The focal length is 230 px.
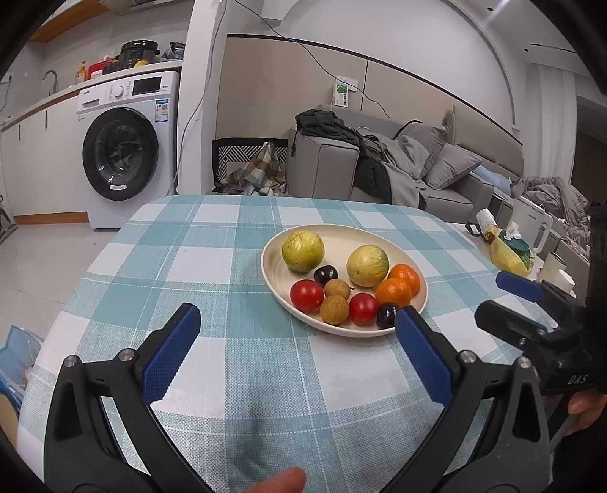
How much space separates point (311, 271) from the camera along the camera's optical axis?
279 mm

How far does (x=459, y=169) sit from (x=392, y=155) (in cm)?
54.1

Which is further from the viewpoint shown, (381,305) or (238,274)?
(238,274)

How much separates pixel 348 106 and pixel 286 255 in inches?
62.58

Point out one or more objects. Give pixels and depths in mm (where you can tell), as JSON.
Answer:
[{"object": "yellow bag", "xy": [508, 252]}, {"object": "cream plate", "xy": [342, 237], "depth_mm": 342}]

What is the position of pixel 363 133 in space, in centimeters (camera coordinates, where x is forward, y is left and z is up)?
(123.4, -39.3, 61.1)

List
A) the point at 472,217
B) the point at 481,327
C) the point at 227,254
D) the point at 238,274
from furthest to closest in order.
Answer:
the point at 472,217, the point at 227,254, the point at 238,274, the point at 481,327

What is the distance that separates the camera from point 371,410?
0.449ft

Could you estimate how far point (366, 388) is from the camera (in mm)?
155

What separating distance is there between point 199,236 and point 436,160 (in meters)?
1.484

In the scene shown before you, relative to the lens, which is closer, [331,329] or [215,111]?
[331,329]

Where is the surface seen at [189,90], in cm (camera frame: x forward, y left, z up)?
(83.5, 49.0, 67.6)

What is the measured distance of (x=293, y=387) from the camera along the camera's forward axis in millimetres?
153

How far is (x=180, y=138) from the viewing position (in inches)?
37.17

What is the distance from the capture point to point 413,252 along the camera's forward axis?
358 mm

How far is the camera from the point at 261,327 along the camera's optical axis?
20.3 cm

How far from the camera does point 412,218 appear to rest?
497mm

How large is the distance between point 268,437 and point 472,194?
5.631ft
